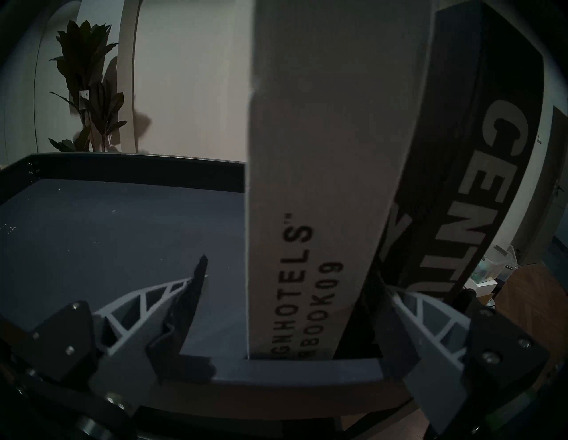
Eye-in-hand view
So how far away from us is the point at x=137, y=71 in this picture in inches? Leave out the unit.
53.7
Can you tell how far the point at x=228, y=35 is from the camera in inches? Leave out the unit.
49.9
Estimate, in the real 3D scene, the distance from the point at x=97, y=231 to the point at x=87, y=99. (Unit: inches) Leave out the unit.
62.6
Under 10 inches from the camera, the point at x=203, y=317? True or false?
true
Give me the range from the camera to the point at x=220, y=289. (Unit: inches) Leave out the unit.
8.0
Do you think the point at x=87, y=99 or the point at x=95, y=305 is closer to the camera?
point at x=95, y=305
